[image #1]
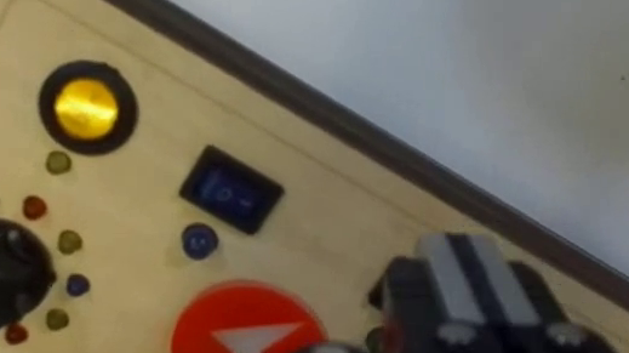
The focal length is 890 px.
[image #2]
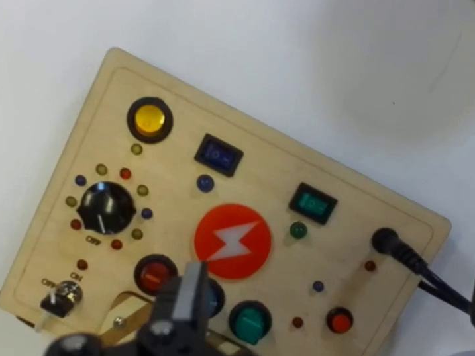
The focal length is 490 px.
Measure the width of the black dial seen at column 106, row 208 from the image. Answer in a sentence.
The span of the black dial seen at column 106, row 208 from edge to edge is 26mm.
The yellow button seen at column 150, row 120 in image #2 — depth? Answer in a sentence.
The distance from the camera to the yellow button seen at column 150, row 120 in image #2 is 238mm.
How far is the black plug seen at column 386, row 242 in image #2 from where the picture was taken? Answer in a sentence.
From where the picture was taken, the black plug seen at column 386, row 242 in image #2 is about 240mm away.
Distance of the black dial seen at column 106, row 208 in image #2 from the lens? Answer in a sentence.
The black dial seen at column 106, row 208 in image #2 has a depth from the camera of 240mm.
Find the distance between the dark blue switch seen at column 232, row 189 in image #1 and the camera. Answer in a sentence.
The dark blue switch seen at column 232, row 189 in image #1 appears at a camera distance of 207mm.
